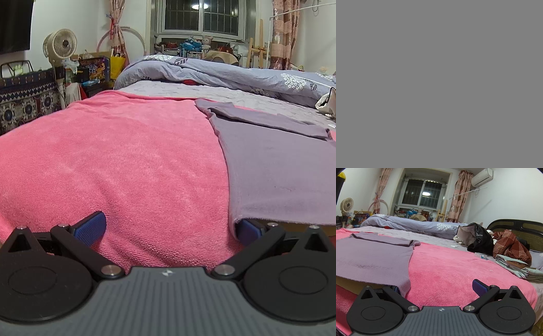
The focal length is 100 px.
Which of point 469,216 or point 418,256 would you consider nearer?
point 418,256

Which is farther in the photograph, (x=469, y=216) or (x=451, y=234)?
(x=469, y=216)

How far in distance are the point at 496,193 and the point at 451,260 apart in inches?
76.85

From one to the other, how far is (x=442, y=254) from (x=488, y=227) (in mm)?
1524

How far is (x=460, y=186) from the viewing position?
2.085 metres

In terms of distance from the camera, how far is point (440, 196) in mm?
2929

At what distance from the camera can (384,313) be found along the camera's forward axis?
0.044 m

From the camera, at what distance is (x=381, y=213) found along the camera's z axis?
2073mm

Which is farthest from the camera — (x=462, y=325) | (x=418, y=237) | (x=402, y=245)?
(x=418, y=237)

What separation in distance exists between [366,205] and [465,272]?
298.7 cm

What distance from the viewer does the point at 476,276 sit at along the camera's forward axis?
234mm

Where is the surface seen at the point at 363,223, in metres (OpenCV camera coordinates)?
(-1.030, -0.445, 0.893)

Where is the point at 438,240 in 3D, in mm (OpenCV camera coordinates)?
(-30, -157, 910)

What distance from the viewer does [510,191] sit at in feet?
3.428

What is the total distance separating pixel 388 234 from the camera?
2.152 ft

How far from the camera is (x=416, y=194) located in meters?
2.773

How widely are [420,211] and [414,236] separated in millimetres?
2540

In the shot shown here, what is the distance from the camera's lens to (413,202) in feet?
9.352

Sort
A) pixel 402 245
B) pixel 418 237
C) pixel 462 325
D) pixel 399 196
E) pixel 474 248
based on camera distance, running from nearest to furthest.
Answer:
1. pixel 462 325
2. pixel 402 245
3. pixel 474 248
4. pixel 418 237
5. pixel 399 196

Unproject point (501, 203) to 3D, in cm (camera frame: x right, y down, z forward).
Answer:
(106.6, -98.3, 131.4)

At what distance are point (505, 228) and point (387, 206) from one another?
2.754 meters

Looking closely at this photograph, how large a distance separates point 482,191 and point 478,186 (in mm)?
344

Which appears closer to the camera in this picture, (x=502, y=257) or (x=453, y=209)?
(x=502, y=257)
